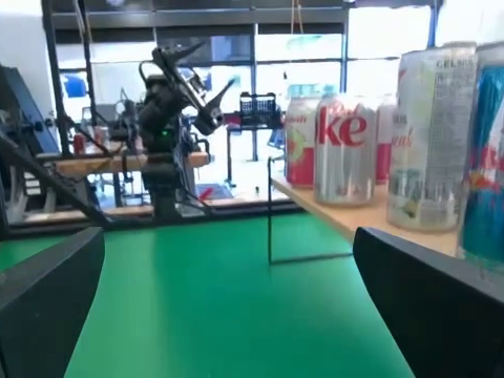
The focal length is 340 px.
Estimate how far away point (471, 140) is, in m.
0.226
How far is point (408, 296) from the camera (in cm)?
8.3
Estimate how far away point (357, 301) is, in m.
0.505
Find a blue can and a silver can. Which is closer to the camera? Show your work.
Blue can: at (502, 225), depth: about 20.8 cm
Silver can: at (345, 148), depth: about 38.9 cm
Depths: 20.8 < 38.9
Closer to the camera: blue can
